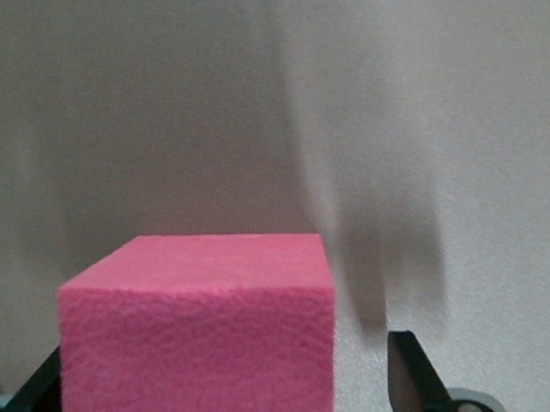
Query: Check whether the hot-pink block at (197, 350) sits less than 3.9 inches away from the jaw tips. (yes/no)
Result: Yes
